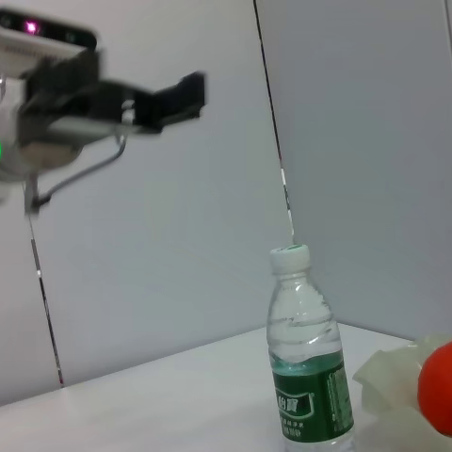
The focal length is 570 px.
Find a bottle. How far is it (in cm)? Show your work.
Position in the image: (303, 333)
Endpoints: (269, 356), (341, 345)
Size in pixels = sqrt((341 - 269)**2 + (356 - 345)**2) = 73 px
Physical size ~ 5.8 cm
Distance = focal length * physical size / size in pixels = 570 * 5.8 / 73 = 45.3 cm
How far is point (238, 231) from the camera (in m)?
0.934
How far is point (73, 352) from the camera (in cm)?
81.8
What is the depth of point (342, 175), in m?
0.822
